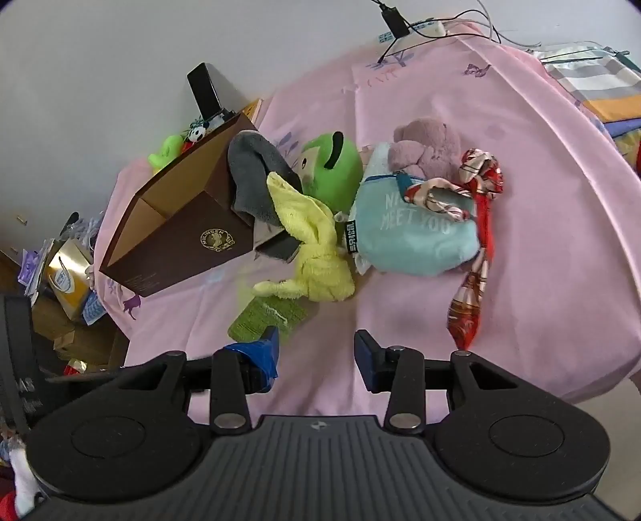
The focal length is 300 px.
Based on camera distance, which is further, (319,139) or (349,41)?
(349,41)

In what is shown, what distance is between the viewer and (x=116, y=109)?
67.9 centimetres

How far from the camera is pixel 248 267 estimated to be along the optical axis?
36.6 cm

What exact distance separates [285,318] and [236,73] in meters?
0.712

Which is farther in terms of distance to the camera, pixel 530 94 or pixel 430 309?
pixel 530 94

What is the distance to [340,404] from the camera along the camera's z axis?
22.0 cm

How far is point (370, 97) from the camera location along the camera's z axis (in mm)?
444

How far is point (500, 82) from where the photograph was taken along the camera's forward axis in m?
0.309

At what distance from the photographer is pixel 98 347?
911 mm

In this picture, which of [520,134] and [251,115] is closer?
[520,134]

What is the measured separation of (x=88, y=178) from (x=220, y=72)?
0.703 meters

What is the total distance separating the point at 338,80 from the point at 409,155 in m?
0.423

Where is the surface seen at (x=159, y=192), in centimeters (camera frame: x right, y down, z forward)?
(-32.2, -14.1, 52.5)

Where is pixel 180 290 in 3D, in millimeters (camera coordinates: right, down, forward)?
(-218, 43, 430)

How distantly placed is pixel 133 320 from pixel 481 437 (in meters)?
0.714

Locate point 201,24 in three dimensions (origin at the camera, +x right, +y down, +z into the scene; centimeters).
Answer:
(-29.9, -59.9, 52.6)

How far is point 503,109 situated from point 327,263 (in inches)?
11.75

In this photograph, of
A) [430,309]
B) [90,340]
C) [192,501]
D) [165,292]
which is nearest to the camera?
[192,501]

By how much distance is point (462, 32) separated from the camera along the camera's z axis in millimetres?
431

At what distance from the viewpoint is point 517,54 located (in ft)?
1.291

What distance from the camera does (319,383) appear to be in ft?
0.787

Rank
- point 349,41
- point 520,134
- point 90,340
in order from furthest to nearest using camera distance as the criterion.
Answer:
point 90,340 > point 349,41 > point 520,134

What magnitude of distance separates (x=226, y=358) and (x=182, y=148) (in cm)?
80.8
